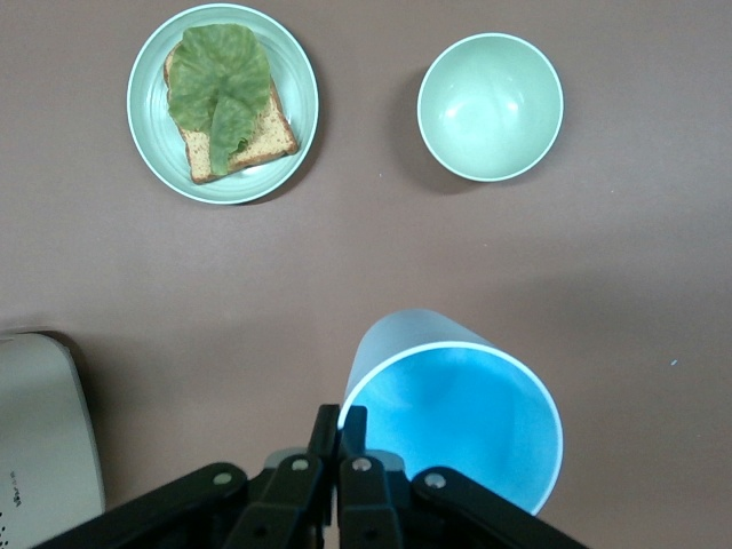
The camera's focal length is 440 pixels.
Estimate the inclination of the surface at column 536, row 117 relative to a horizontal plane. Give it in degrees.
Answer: 58
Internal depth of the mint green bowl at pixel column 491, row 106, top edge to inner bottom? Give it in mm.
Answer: 45
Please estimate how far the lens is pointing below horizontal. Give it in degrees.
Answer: 84
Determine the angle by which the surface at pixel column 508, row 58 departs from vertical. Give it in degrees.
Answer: 28
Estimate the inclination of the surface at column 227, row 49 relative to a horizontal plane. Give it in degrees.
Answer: 3
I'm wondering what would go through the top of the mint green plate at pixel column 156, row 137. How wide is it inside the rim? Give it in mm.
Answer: 192
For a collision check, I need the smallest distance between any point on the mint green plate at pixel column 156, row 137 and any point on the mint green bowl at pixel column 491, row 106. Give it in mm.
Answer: 99
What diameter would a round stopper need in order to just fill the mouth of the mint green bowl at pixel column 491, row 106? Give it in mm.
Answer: 126
